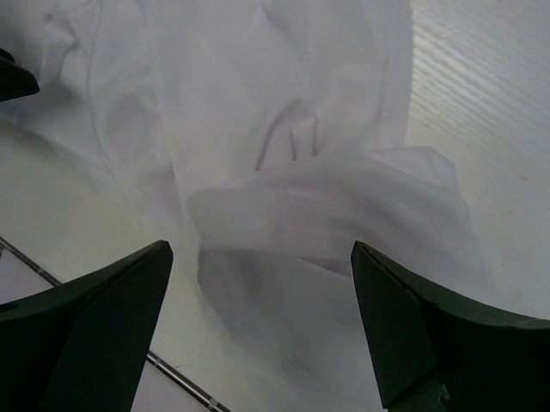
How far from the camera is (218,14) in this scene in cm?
22.1

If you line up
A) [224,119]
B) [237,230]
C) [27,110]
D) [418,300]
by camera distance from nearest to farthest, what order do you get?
1. [418,300]
2. [224,119]
3. [237,230]
4. [27,110]

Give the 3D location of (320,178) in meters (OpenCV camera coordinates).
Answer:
(0.031, -0.023, 0.231)

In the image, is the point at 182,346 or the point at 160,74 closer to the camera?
the point at 160,74

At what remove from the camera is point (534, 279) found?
21.3 centimetres

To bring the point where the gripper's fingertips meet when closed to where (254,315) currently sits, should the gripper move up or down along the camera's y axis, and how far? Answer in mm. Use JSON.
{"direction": "down", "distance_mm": 69}

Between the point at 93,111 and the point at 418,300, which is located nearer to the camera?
the point at 418,300

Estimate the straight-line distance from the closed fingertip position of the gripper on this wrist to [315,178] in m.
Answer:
0.097

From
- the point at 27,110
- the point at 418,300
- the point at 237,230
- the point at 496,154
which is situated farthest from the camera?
the point at 27,110

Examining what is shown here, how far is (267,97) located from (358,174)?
8.0cm

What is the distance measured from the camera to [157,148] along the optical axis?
0.257m

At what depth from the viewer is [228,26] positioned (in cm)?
22.1

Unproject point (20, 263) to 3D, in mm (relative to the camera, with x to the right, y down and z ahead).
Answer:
(-256, 52, 333)

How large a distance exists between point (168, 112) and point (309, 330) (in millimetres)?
199

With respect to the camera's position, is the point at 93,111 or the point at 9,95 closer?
the point at 9,95

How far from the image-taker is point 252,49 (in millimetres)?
221

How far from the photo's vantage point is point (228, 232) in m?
0.261

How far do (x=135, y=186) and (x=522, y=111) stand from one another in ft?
0.894

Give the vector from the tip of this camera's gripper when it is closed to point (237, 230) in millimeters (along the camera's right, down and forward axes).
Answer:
(-23, -2, 109)

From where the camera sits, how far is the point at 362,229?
0.765 feet

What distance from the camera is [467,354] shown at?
2.40 inches

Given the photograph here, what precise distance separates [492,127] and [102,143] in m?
0.280

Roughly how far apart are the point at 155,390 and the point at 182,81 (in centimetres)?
28.6

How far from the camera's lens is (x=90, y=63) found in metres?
0.256

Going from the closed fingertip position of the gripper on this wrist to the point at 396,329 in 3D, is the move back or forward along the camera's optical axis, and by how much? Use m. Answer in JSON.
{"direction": "back", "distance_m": 0.053}

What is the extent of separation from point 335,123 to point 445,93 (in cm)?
6.7

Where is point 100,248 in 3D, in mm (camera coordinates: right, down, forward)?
(-158, 34, 302)
